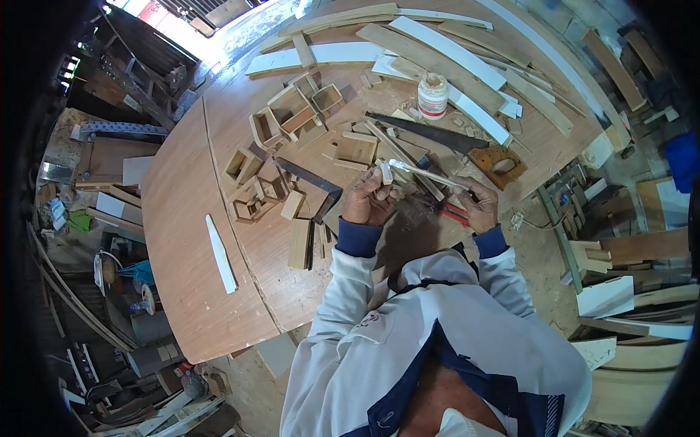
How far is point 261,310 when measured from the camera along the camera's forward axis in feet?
2.154

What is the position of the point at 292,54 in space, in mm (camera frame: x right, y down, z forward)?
(-241, -666, 712)

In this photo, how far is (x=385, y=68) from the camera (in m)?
0.574

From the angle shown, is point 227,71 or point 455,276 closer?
point 455,276

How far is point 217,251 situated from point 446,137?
0.840 meters

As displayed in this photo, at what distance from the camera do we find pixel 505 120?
495 mm

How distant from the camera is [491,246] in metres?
0.347

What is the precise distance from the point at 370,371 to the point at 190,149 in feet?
3.819

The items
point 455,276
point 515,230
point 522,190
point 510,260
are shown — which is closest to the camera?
point 510,260

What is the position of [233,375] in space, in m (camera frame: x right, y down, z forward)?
(-1.158, 1.502, 1.566)

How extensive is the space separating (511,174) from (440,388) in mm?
553

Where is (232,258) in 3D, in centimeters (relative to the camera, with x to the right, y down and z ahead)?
(-41.5, 13.5, 70.7)

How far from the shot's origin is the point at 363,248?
1.214ft

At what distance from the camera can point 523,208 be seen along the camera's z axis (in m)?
1.128

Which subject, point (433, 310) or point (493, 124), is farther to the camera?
point (493, 124)

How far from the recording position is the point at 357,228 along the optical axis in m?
0.366

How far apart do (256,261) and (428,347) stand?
62.0cm

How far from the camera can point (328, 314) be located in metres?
0.371

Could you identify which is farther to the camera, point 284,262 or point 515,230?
point 515,230

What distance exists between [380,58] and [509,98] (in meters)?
0.421

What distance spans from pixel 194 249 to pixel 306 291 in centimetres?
56.8

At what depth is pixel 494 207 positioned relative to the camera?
0.344m

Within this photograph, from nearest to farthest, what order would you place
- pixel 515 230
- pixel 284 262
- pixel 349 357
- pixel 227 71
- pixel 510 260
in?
pixel 349 357
pixel 510 260
pixel 284 262
pixel 227 71
pixel 515 230
